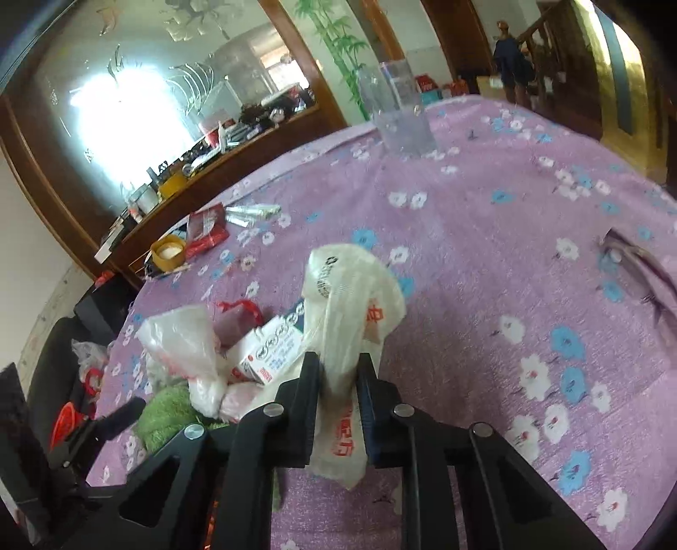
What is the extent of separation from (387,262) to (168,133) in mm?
3685

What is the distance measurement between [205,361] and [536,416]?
18.7 centimetres

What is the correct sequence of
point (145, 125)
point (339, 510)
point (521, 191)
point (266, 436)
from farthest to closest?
point (145, 125), point (521, 191), point (339, 510), point (266, 436)

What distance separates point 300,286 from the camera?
0.241 meters

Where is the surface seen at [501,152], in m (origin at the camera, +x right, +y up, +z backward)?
(0.220, 0.183, -0.251)

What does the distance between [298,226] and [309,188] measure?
109 millimetres

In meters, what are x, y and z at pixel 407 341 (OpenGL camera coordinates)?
(0.047, -0.031, -0.160)

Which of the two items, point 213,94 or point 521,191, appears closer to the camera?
point 521,191

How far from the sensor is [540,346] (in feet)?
0.377

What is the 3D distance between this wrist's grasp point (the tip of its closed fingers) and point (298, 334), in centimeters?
3.8

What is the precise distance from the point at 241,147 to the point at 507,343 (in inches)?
30.41

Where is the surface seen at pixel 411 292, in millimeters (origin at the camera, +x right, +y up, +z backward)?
(58, 0, -187)

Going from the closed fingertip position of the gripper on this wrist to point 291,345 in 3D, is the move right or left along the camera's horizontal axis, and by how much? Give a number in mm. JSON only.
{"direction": "left", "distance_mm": 26}

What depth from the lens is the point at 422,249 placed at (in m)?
0.210

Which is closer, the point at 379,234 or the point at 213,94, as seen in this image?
the point at 379,234

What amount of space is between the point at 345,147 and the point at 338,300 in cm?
46.8

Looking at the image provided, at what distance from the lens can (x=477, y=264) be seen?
0.174 m

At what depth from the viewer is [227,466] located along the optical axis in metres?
0.052

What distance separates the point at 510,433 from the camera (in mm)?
95

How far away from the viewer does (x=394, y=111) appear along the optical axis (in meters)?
0.292

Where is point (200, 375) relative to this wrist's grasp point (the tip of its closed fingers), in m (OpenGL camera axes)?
(-0.081, -0.013, -0.006)

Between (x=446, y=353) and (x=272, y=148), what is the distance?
28.44 inches

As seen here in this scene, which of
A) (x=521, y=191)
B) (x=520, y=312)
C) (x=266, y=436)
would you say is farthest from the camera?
(x=521, y=191)

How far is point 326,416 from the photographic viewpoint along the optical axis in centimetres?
10.6

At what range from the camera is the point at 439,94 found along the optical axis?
268.4 centimetres

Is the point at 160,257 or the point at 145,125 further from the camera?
the point at 145,125

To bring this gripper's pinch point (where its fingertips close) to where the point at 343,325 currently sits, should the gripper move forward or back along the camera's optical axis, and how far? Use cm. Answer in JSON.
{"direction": "back", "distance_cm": 2.0}
